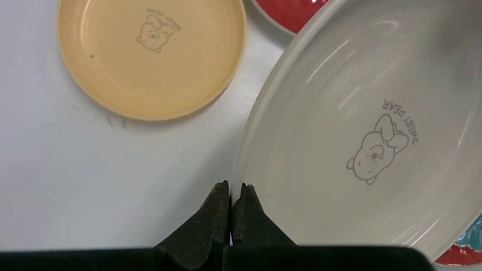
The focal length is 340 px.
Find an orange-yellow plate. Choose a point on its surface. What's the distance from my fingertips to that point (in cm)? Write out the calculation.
Where the fingertips would meet: pixel (237, 194), depth ≈ 14.9 cm
Orange-yellow plate: pixel (151, 26), depth ≈ 37.8 cm
Forward = object depth - fingertip depth = 37.8 - 14.9 = 22.9 cm
Right of the fingertips ≈ -10.6 cm
Down from the fingertips ≈ -15.9 cm
Total distance = sqrt(forward^2 + right^2 + down^2) = sqrt(22.9^2 + (-10.6)^2 + (-15.9)^2) = 29.8 cm
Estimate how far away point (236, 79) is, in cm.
39.0
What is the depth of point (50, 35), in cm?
37.0
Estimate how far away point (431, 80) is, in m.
0.179
